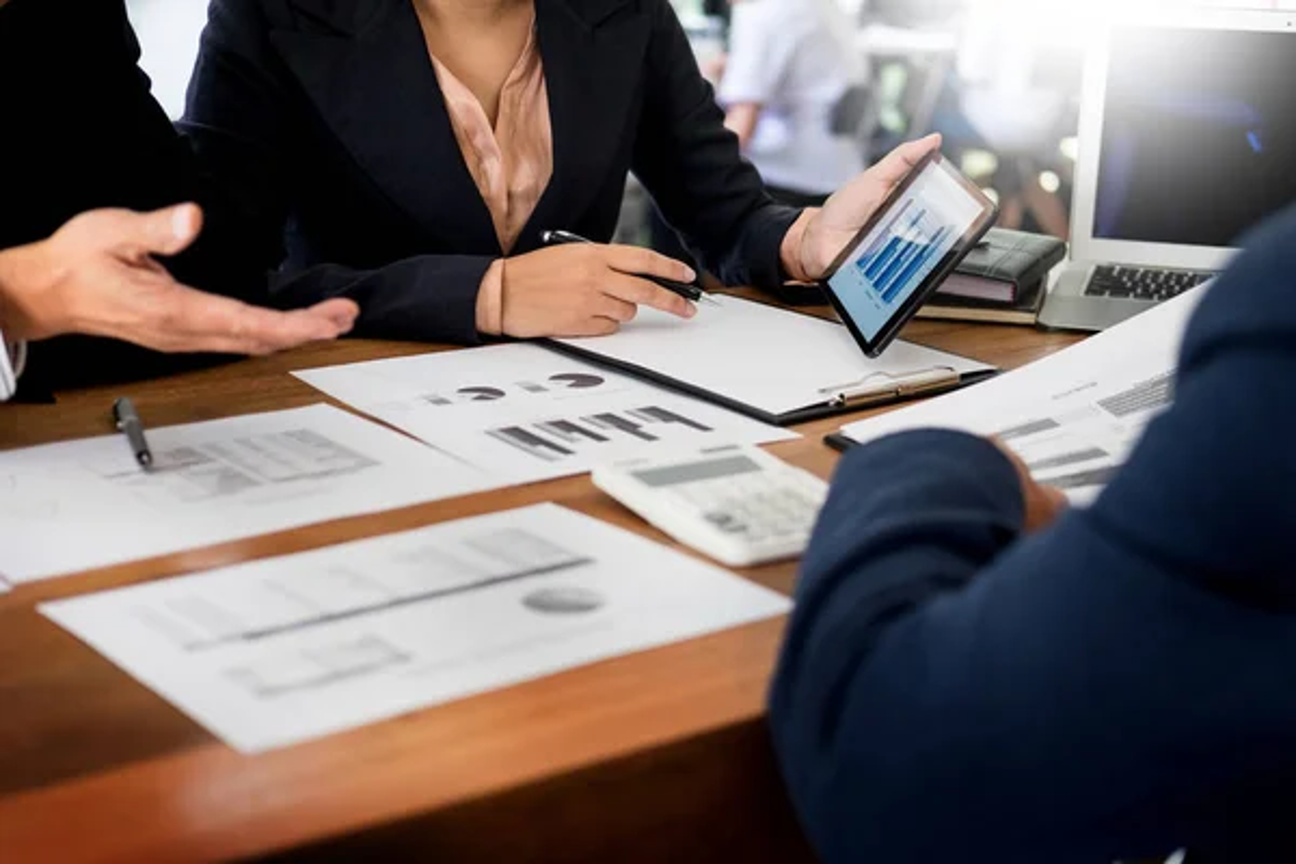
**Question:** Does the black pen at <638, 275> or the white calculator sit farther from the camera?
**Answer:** black pen

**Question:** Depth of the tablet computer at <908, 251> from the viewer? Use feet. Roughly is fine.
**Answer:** 6

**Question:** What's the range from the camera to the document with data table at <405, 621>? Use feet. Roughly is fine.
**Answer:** 4

